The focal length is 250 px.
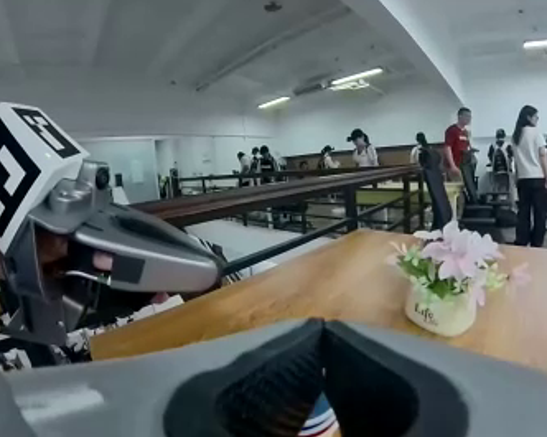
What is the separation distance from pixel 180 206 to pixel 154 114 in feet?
18.778

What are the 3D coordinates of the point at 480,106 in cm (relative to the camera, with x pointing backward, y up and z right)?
(-371.8, 229.6, 419.5)

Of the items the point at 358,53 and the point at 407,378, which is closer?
the point at 407,378

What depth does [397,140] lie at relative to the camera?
16.634ft

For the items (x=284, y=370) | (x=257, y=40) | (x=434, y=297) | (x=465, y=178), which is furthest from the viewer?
(x=257, y=40)

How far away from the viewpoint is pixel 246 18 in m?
3.219

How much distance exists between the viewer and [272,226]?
397.8cm

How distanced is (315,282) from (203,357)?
57.4 centimetres

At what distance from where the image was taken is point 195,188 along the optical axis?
534.9 cm

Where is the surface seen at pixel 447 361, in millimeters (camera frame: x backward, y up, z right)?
(-60, -46, 51)

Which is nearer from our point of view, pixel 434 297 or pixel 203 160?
pixel 434 297

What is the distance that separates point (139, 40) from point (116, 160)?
2.538 m

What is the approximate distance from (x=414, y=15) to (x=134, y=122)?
554.0 centimetres

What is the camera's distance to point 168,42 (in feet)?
12.224

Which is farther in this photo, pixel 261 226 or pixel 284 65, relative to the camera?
pixel 284 65

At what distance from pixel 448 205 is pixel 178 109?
590.8 cm

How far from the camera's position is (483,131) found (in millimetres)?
3791

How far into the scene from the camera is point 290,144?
5.796 m

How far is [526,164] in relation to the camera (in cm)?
178.4

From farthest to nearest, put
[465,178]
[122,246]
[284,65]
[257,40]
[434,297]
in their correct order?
[284,65] > [257,40] > [465,178] > [434,297] > [122,246]

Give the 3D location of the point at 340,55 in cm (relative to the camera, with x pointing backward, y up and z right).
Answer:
(-428.3, 330.2, 125.2)

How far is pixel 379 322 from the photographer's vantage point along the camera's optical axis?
0.420 meters

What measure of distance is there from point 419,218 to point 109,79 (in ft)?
20.265
